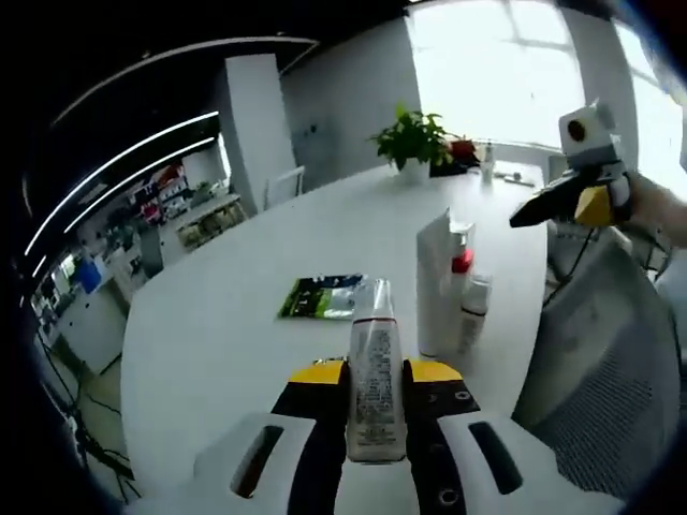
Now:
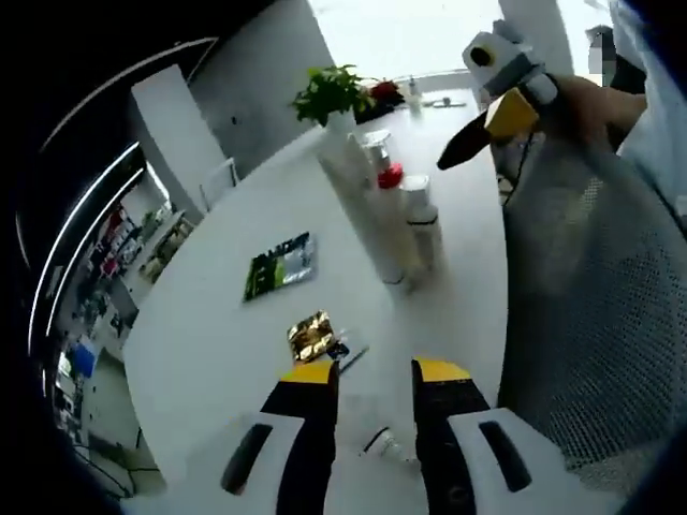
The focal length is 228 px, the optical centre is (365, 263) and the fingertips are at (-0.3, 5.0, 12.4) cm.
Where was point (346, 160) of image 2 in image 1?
[437, 242]
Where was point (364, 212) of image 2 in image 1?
[431, 288]
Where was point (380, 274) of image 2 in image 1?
[420, 344]
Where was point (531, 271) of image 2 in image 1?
[548, 377]
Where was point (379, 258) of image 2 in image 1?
[428, 333]
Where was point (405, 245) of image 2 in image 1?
[451, 327]
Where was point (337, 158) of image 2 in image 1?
[432, 239]
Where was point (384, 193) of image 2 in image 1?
[453, 277]
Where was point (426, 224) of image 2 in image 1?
[477, 315]
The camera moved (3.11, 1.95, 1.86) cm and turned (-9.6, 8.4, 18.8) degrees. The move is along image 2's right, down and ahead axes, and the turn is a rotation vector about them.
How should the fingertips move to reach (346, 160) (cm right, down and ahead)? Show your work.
Match in image 1: (437, 242)
Lens distortion: too large to triangulate
Depth by eye ≈ 15.0 cm
Right of the camera ≈ -1.4 cm
Down from the camera ≈ -7.3 cm
Offset = (right, down, depth) - fingertips = (-1.4, -7.3, 15.0) - (-0.3, 5.0, 12.4) = (-1.1, -12.3, 2.6) cm
Between the fingers? no
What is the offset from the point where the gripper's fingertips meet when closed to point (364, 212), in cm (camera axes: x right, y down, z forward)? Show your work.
Match in image 1: (431, 288)
Lens distortion: too large to triangulate
Depth by eye ≈ 17.0 cm
Right of the camera = (x - centre x) * depth / focal length = (364 - 365) * 17.0 / 228 = -0.1 cm
Down from the camera = (y - centre y) * depth / focal length = (212 - 263) * 17.0 / 228 = -3.8 cm
Offset = (right, down, depth) - fingertips = (-0.1, -3.8, 17.0) - (-0.3, 5.0, 12.4) = (0.2, -8.8, 4.6) cm
Between the fingers? no
